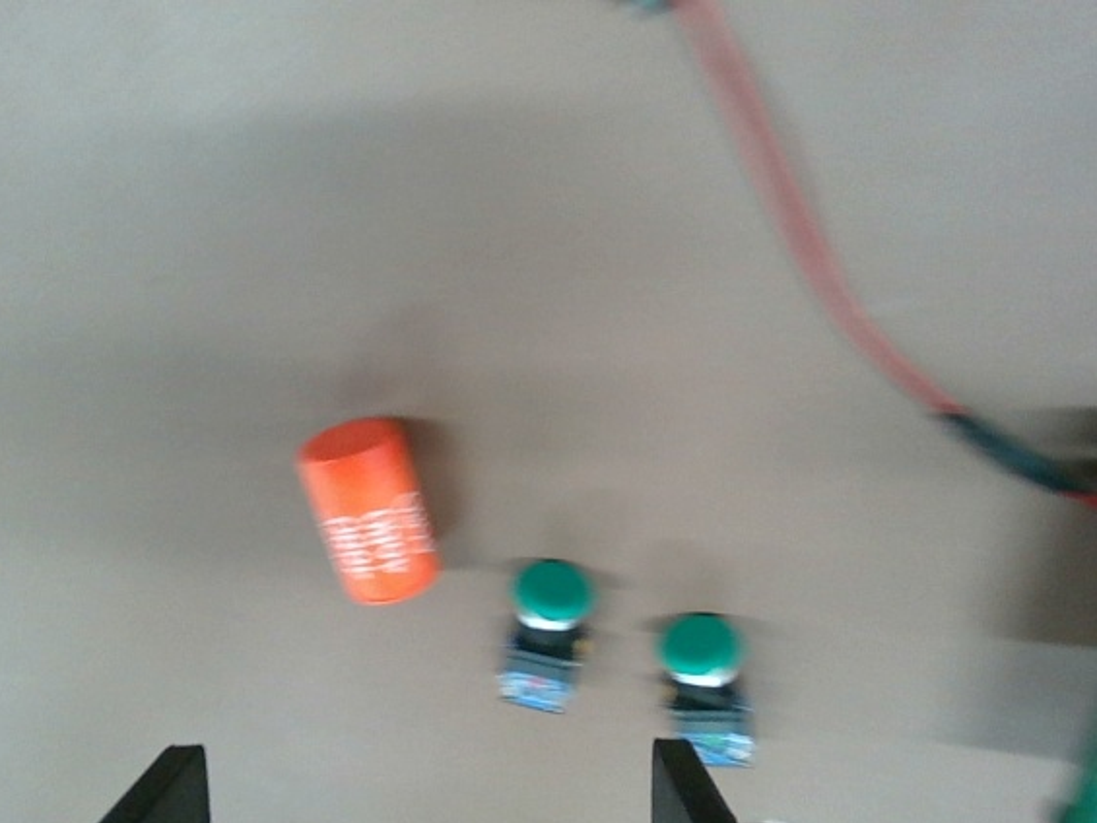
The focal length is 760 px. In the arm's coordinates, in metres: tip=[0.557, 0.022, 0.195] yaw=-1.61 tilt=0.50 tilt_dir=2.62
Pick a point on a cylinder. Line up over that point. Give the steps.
Cylinder: at (369, 511)
Where the gripper would land: (568, 386)
Offset right in the image ~ -0.083 m
Offset up in the image ~ -0.051 m
Image right, in the arm's axes = (cos(yaw), sin(yaw)) = (cos(-1.61), sin(-1.61)) = (-0.039, -0.999)
Image up, in the arm's axes = (-sin(yaw), cos(yaw)) = (0.999, -0.039)
Move = offset right * image right + offset up * image up = -0.083 * (-0.039, -0.999) + (-0.051) * (0.999, -0.039) = (-0.048, 0.085) m
Target = tip + move = (0.557, 0.022) + (-0.048, 0.085) = (0.509, 0.107) m
Distance to move = sqrt((-0.048)**2 + 0.085**2) = 0.098 m
Lined up already (within 0.02 m)? 0.098 >= 0.02, so no
